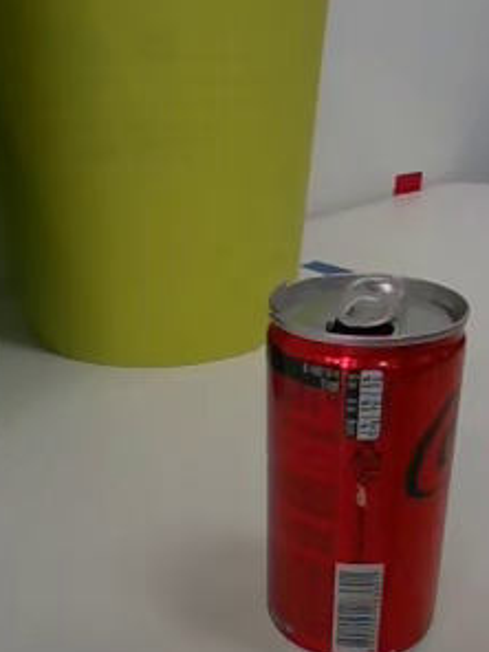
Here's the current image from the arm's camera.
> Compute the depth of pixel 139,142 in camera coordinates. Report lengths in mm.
Close to 412 mm.
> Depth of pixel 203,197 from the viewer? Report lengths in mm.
The camera is 427 mm from pixel 203,197.
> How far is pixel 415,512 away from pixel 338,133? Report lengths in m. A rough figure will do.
Around 0.56 m.
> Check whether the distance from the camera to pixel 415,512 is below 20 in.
Yes.
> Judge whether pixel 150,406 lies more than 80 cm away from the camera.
No.
